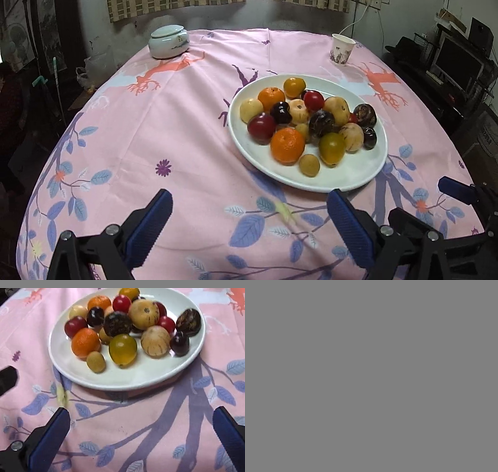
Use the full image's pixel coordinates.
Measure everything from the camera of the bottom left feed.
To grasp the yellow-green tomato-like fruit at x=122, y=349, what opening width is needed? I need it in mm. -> ~39 mm
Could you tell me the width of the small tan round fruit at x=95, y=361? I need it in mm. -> ~25 mm
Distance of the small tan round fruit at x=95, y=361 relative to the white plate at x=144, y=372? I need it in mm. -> ~68 mm
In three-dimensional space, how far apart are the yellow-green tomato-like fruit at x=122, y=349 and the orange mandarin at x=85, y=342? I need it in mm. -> ~56 mm
